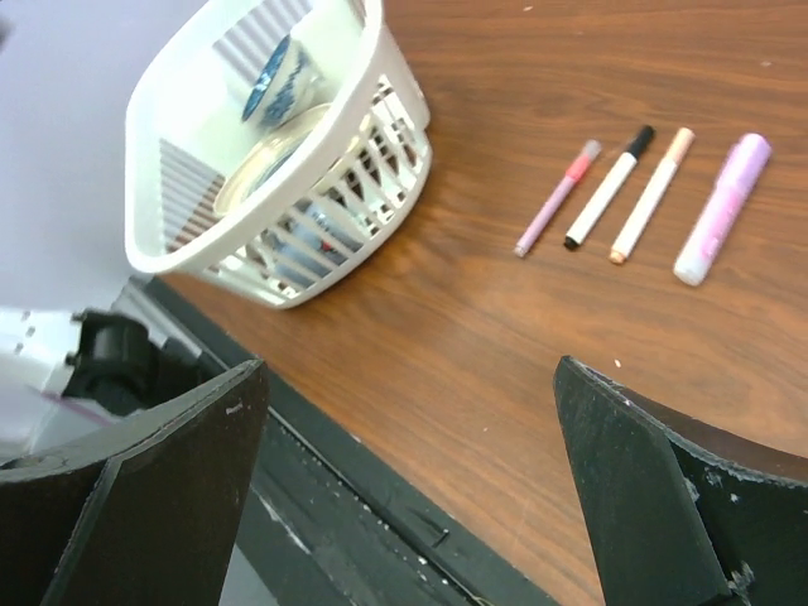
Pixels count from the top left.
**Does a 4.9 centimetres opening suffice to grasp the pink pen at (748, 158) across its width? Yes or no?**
Yes

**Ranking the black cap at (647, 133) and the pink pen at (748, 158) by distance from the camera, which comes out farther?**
The black cap

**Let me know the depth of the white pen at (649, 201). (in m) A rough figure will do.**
Approx. 0.39 metres

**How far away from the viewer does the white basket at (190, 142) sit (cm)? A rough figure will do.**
Approx. 64 centimetres

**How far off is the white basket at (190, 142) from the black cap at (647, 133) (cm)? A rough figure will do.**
Approx. 55 centimetres

